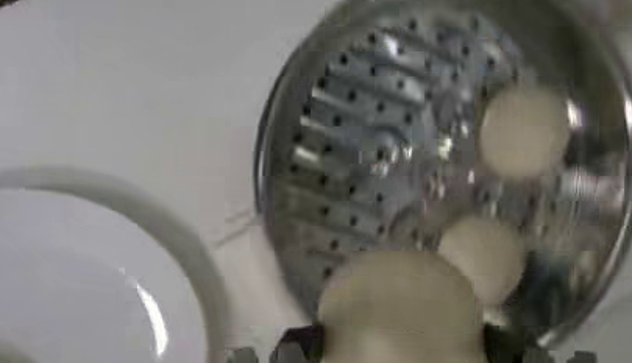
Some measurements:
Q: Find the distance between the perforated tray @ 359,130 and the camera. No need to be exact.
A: 404 mm.
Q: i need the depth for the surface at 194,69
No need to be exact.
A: 526 mm.
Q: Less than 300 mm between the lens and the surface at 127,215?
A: No.
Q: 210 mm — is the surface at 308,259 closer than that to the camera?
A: No.
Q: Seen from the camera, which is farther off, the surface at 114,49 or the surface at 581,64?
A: The surface at 114,49.
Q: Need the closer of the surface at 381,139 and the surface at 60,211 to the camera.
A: The surface at 381,139.
